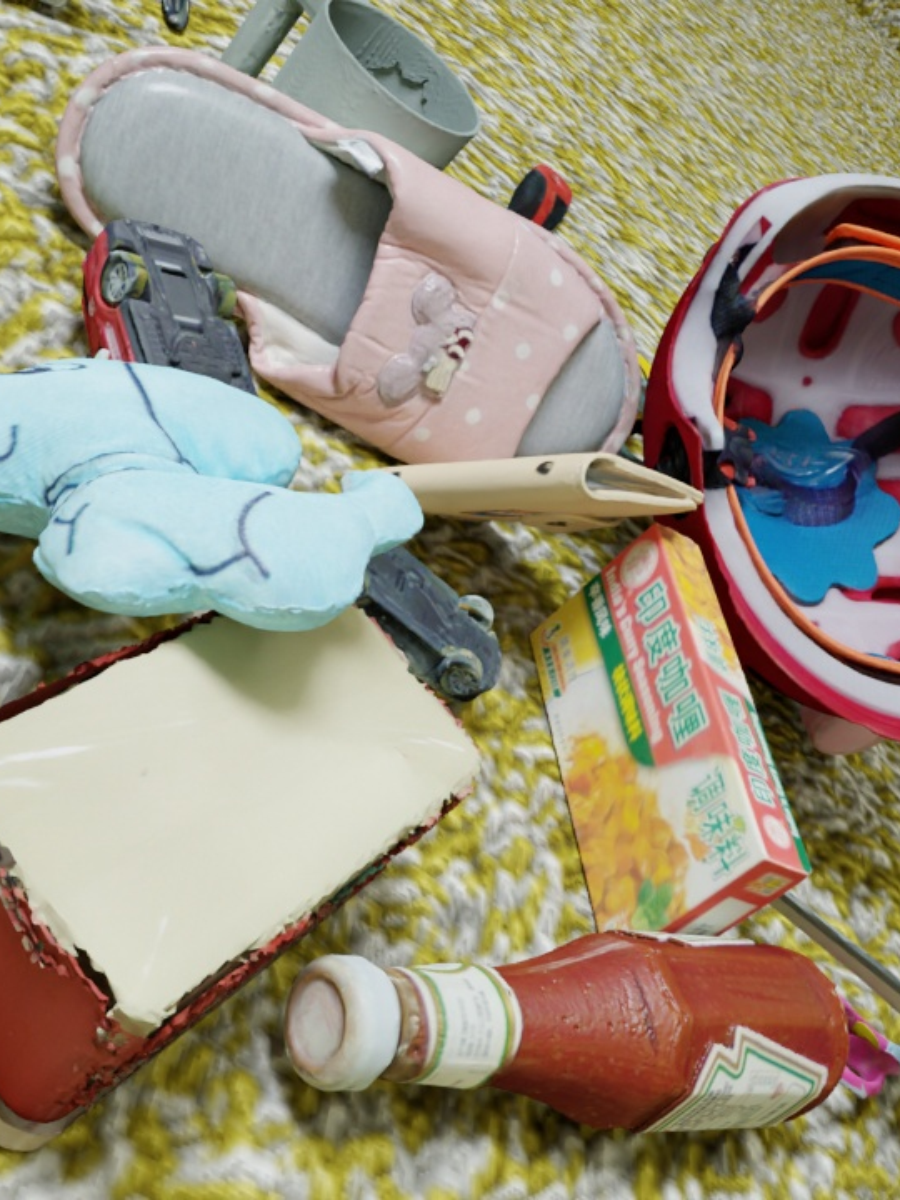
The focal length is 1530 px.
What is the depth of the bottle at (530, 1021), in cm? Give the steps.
Endpoints: (287, 1007), (847, 1046)
Real span ≈ 16.9 cm
Span in pixels = sqrt((847 - 287)^2 + (1046 - 1007)^2) = 561 px
Depth = focal length * real span / span in pixels = 1530 * 16.9 / 561 = 46.1 cm
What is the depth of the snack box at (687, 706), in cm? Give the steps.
Endpoints: (596, 575), (716, 936)
Real span ≈ 14.1 cm
Span in pixels = sqrt((716 - 596)^2 + (936 - 575)^2) = 380 px
Depth = focal length * real span / span in pixels = 1530 * 14.1 / 380 = 56.8 cm
